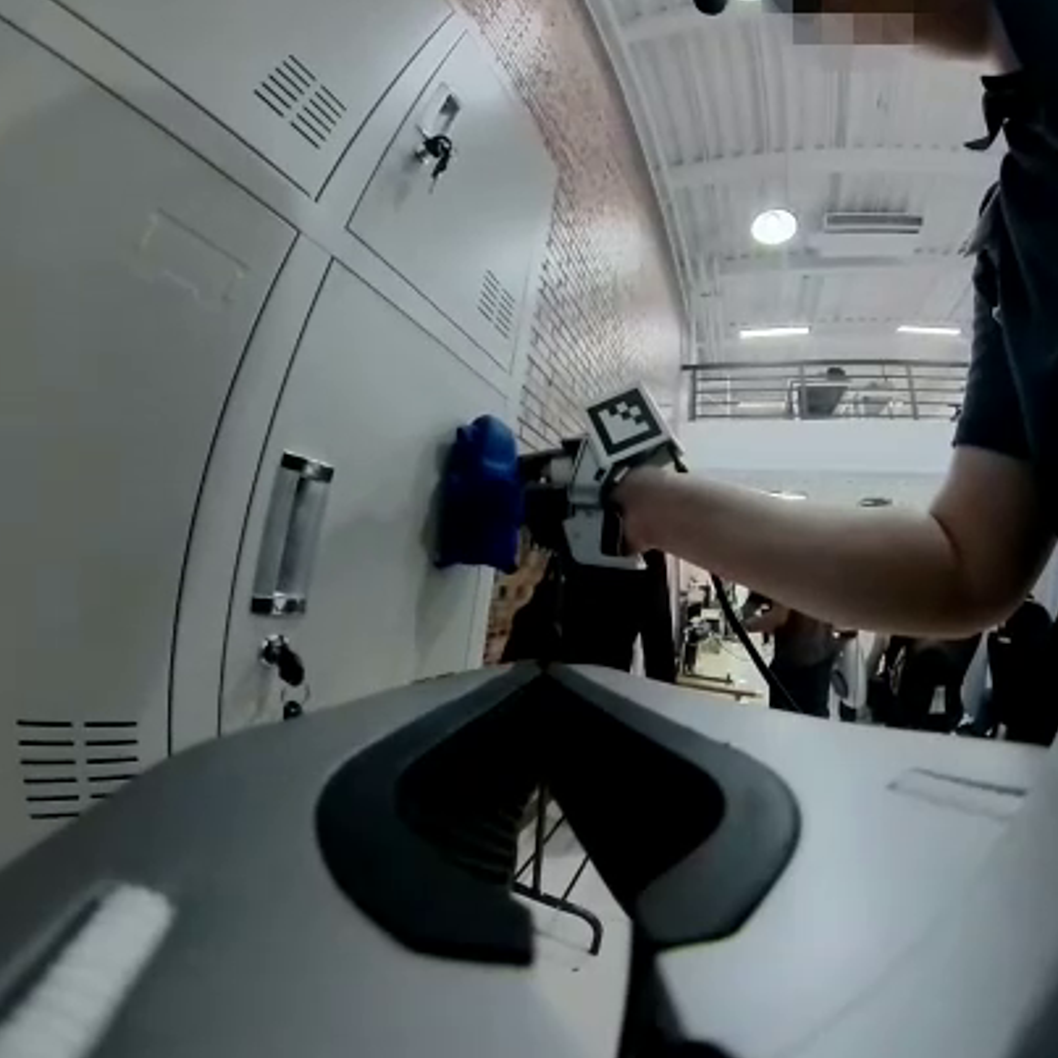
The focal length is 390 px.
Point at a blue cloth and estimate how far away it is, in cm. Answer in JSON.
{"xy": [479, 521], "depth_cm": 37.5}
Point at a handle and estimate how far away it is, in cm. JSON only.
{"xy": [297, 505], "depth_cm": 24.0}
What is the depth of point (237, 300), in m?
0.194
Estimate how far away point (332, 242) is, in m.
0.250
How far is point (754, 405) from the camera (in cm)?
452.6
